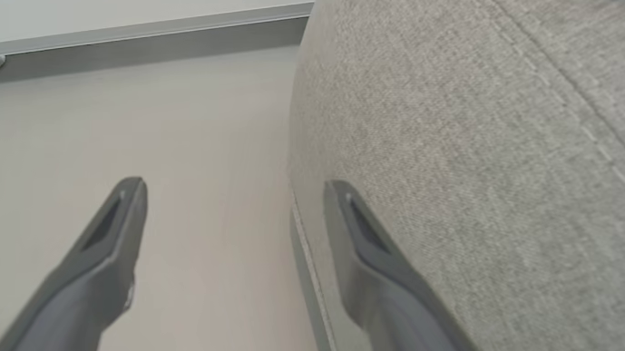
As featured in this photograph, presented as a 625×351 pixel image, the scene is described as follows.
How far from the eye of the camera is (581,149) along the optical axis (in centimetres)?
12.7

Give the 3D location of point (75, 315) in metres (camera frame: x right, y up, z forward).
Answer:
(-0.038, -0.023, 0.067)

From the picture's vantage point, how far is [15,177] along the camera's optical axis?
468 mm

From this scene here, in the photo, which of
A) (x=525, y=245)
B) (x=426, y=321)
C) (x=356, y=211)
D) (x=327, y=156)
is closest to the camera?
(x=426, y=321)

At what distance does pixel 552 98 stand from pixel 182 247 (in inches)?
14.91

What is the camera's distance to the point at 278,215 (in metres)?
0.475

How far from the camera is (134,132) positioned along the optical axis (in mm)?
521

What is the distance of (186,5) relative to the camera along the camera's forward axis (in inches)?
20.42

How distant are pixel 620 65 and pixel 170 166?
1.446 feet

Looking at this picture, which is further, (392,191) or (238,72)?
(238,72)

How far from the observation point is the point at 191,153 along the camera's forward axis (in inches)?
20.10

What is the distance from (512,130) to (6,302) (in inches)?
17.97

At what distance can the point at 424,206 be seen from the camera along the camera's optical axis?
6.28 inches

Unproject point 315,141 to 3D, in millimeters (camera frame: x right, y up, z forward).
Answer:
(1, 18, 251)

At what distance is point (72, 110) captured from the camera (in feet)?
1.750

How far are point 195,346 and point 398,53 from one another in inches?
12.71

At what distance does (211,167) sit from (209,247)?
100mm

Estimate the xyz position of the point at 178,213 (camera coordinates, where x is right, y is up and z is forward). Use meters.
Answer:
(-0.143, -0.042, 0.464)

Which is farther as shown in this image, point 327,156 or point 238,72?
point 238,72

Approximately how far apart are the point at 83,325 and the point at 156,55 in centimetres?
59.8

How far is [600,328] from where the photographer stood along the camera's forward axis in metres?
0.115

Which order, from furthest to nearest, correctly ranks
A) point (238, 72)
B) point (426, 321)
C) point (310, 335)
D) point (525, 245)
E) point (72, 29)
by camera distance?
point (238, 72)
point (72, 29)
point (310, 335)
point (525, 245)
point (426, 321)

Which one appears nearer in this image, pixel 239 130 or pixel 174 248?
pixel 174 248
